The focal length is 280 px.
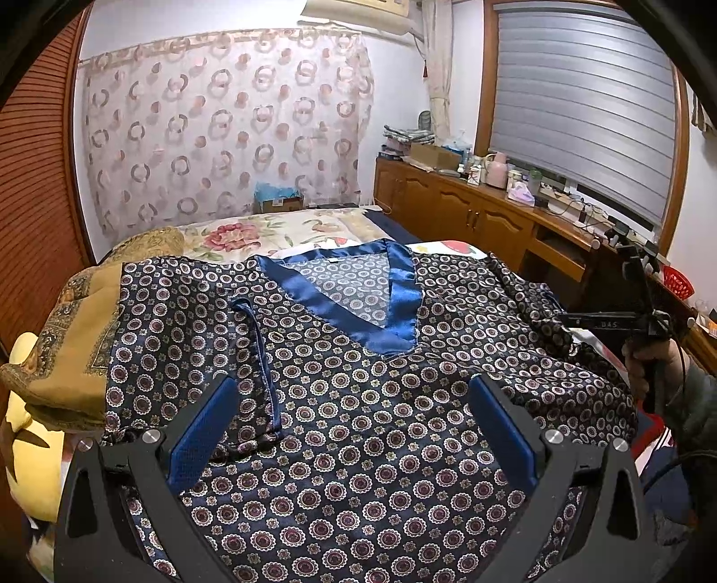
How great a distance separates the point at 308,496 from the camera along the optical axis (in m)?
0.156

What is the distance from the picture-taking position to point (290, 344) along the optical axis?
0.905 ft

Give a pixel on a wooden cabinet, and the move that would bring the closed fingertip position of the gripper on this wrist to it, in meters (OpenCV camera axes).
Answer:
(471, 210), offset (0.696, -0.564, 1.325)

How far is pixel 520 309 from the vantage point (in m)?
0.344

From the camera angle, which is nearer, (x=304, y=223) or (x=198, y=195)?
(x=304, y=223)

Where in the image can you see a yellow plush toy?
[32,453]

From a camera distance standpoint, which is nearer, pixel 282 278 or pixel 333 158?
pixel 282 278

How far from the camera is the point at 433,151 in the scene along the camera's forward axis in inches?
64.67

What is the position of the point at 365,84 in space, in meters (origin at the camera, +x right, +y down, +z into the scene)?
(0.112, -1.741, 1.724)

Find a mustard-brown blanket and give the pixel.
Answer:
[75,340]

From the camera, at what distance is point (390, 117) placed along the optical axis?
1974 millimetres

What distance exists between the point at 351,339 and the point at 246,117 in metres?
2.017

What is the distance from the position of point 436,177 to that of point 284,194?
1.082 meters

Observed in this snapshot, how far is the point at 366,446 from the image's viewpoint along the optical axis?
0.193 m

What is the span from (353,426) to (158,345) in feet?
0.612

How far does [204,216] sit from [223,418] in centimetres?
215.7

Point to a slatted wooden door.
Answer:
(32, 179)

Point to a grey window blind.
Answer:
(582, 103)

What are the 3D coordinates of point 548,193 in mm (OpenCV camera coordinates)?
(1219, -672, 1309)

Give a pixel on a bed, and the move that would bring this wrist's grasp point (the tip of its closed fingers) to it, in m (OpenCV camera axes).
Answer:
[278, 228], offset (-0.346, -0.376, 1.118)

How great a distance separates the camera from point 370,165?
7.151ft

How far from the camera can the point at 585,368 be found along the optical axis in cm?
24.3

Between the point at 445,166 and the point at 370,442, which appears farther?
the point at 445,166
